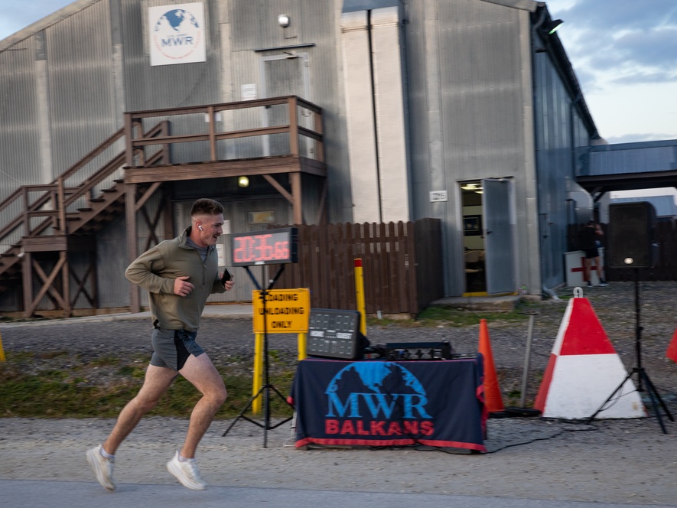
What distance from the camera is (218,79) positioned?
16702mm

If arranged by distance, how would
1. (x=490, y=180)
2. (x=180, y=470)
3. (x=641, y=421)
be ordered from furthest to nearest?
(x=490, y=180)
(x=641, y=421)
(x=180, y=470)

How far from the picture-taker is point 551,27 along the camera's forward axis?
16.7 metres

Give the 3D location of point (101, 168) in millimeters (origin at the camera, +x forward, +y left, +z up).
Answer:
(16509, 5003, 1800)

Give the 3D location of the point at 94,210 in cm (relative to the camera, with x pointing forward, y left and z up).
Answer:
(1630, 509, 92)

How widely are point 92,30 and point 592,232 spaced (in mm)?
12974

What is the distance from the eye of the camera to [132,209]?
15.5m

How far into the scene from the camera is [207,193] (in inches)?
657

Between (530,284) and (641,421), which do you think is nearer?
(641,421)

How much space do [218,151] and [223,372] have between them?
825 cm

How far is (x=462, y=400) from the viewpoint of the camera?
5.95m

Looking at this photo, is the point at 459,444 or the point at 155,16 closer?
the point at 459,444

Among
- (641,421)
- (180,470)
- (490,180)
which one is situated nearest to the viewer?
(180,470)

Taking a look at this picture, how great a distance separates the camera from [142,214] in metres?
16.8

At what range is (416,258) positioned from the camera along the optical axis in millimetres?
13578

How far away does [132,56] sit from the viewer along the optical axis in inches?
670

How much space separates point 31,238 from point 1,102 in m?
3.78

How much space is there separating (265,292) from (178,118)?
1071 cm

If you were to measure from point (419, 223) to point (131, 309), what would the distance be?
627 cm

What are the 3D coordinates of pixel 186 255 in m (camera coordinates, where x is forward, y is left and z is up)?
(5.35, 1.04, -0.01)

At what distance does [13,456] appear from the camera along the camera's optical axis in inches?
256

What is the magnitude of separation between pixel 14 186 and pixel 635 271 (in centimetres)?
1435

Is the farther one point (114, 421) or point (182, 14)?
point (182, 14)
